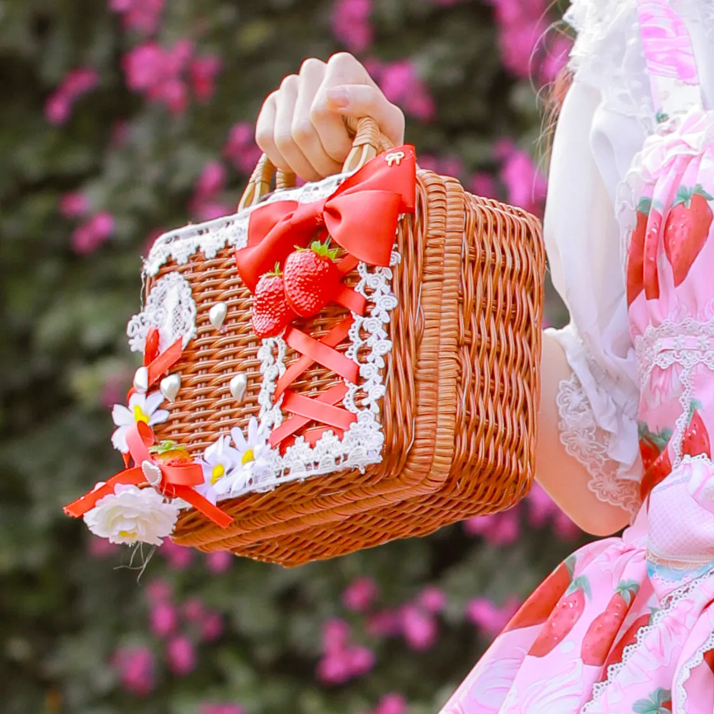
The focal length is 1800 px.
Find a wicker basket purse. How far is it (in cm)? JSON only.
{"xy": [330, 365], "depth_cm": 84.6}
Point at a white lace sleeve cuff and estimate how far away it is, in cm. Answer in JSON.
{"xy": [599, 426], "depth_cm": 97.2}
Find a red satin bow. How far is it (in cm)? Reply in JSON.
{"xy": [336, 214], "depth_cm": 85.6}
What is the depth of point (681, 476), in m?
0.855
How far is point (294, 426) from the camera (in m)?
0.852
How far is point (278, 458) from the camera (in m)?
0.855
